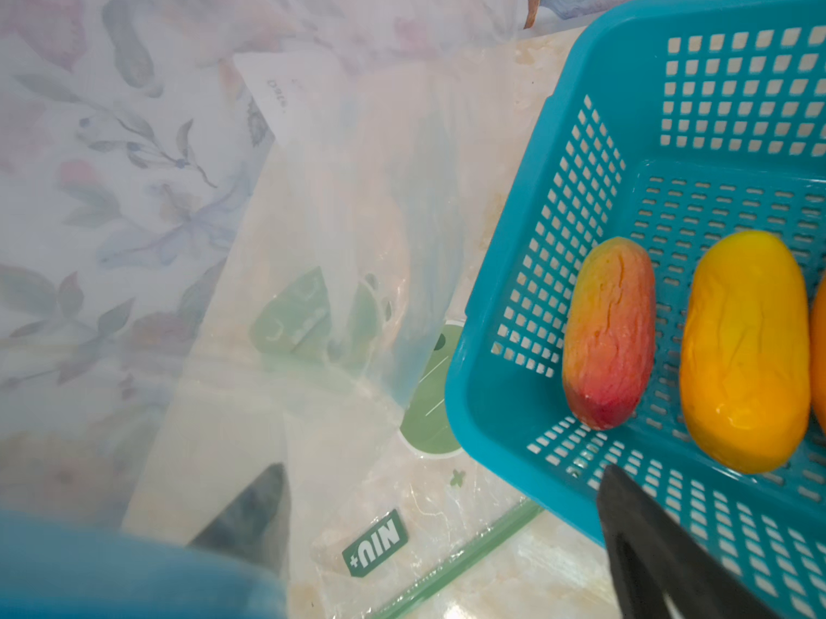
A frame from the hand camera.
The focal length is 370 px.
need to line the fingers up with the red-tinged mango at (608, 332), which way, left or right?
=> right
The gripper tips — how far from the teal basket at (504, 332) (inches)? Digits only.
=> 5.0
What is the depth gap between the gripper fingertips and the red-tinged mango at (608, 332), along the approach direction only (inches)? Digits only.
=> 4.7
